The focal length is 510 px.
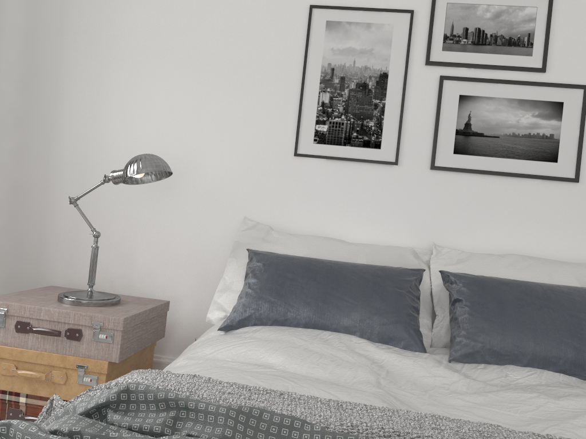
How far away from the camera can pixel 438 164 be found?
261 cm

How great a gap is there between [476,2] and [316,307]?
5.88ft

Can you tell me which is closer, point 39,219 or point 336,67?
point 336,67

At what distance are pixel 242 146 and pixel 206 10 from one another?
78 cm

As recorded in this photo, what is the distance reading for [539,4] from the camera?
8.39 ft

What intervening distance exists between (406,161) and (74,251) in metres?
1.89

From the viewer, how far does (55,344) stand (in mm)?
2099

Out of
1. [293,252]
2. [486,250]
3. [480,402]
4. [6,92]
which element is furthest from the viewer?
[6,92]

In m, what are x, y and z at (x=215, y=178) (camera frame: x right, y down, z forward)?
(-0.42, -0.23, 2.76)

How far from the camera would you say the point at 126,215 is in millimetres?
2820

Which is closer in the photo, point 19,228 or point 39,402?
point 39,402

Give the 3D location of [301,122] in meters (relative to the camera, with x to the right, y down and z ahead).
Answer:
(0.05, -0.52, 2.70)

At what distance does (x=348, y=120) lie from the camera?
267 cm

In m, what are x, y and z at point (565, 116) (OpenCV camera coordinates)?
(1.36, -0.51, 2.53)

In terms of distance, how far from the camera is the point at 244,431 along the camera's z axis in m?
1.00

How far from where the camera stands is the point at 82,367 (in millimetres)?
2071

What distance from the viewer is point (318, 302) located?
6.61 feet

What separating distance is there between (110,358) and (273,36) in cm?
181

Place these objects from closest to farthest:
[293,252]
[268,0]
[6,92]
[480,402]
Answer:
[480,402]
[293,252]
[268,0]
[6,92]

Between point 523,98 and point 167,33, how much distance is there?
6.31 feet

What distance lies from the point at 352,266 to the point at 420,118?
0.94m

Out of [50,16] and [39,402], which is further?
[50,16]

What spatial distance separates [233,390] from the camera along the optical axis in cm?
129
